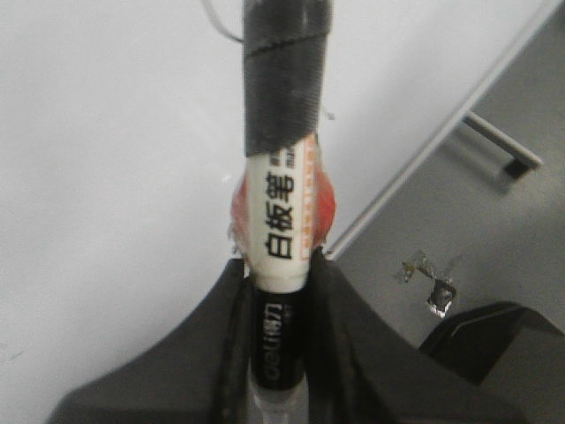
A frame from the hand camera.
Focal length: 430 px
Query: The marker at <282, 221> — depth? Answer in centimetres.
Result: 9.7 cm
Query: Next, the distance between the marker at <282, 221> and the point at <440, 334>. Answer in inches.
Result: 42.8 in
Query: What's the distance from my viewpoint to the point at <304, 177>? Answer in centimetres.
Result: 9.5 cm
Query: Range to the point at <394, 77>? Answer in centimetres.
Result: 35.6 cm
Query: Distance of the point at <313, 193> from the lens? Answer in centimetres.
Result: 9.9 cm
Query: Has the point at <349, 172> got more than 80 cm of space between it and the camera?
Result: no
